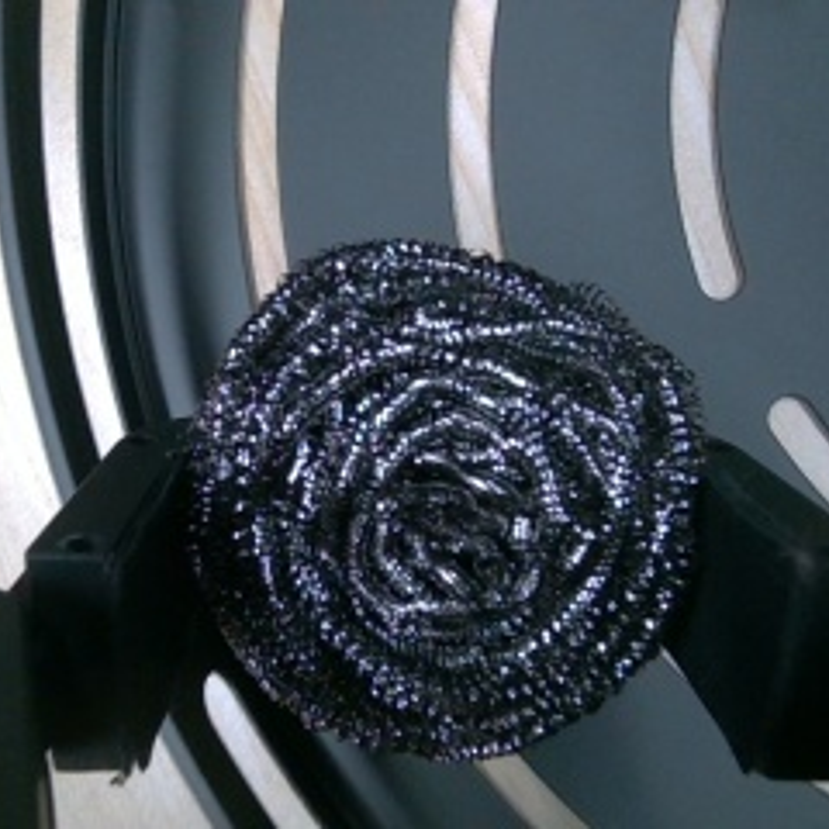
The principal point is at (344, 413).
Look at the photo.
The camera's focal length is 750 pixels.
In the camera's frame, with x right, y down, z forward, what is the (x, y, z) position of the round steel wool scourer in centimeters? (0.9, 0.3, 6.5)
